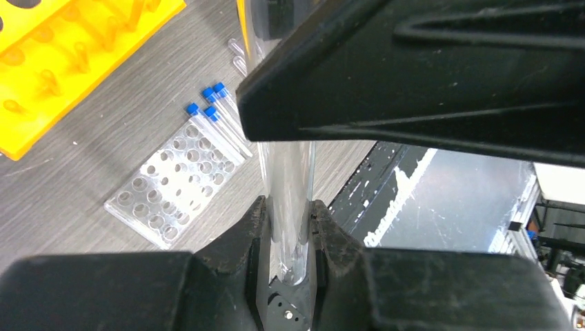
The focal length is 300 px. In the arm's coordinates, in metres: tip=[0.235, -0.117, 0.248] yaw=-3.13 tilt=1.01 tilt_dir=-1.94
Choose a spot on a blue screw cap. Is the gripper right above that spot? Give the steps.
Blue screw cap: pixel (192, 109)
Where the gripper would land: (188, 186)
Offset right in the picture: about 0.001 m
Offset up in the picture: about 0.089 m
Picture right, in the arm's axes = (cos(yaw), sin(yaw)) = (cos(-3.13), sin(-3.13)) = (-1.000, -0.012)
Picture up, in the arm's axes = (-sin(yaw), cos(yaw)) = (0.012, -1.000)
Move = offset right * picture right + offset up * picture up = 0.001 * (-1.000, -0.012) + 0.089 * (0.012, -1.000) = (0.000, -0.089) m
Goal = tip + move = (0.235, -0.117) + (0.000, -0.089) = (0.235, -0.206) m
Length of the move = sqrt(0.000^2 + (-0.089)^2) = 0.089 m
Lined up (within 0.02 m)? 0.089 >= 0.02, so no
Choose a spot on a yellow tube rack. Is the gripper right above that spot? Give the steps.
Yellow tube rack: pixel (67, 38)
Where the gripper would land: (188, 186)
Offset right in the picture: about -0.116 m
Offset up in the picture: about 0.141 m
Picture right, in the arm's axes = (cos(yaw), sin(yaw)) = (cos(-3.13), sin(-3.13)) = (-1.000, -0.012)
Picture up, in the arm's axes = (-sin(yaw), cos(yaw)) = (0.012, -1.000)
Move = offset right * picture right + offset up * picture up = -0.116 * (-1.000, -0.012) + 0.141 * (0.012, -1.000) = (0.118, -0.140) m
Goal = tip + move = (0.235, -0.117) + (0.118, -0.140) = (0.353, -0.257) m
Length of the move = sqrt(0.118^2 + (-0.140)^2) = 0.183 m
Lined up (within 0.02 m)? 0.183 >= 0.02, so no
